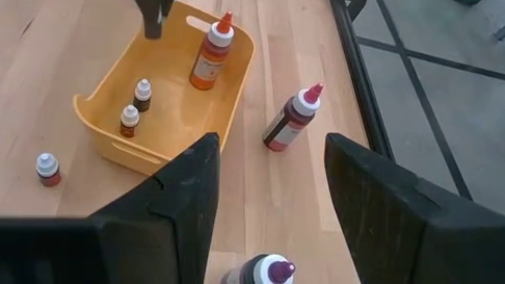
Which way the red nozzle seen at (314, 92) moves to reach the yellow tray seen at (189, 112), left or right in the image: left.
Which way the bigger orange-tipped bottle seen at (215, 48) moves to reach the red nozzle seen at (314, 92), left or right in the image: right.
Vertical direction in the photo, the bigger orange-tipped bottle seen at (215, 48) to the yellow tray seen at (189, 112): down.
